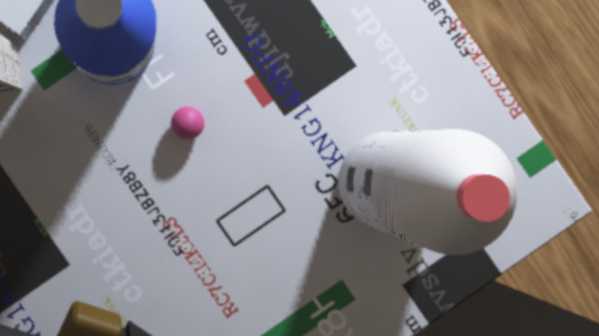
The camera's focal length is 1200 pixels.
distance from camera to the spot at pixel (348, 168)?
1041mm
Does the bottle at (107, 32) lie beyond 2000mm of the camera? Return a boolean.
false
The spot at pixel (224, 159) — depth?
1070mm
Depth to the spot at pixel (181, 121), please.
1036mm
What is the depth value of the spot at pixel (286, 137)?
1077mm
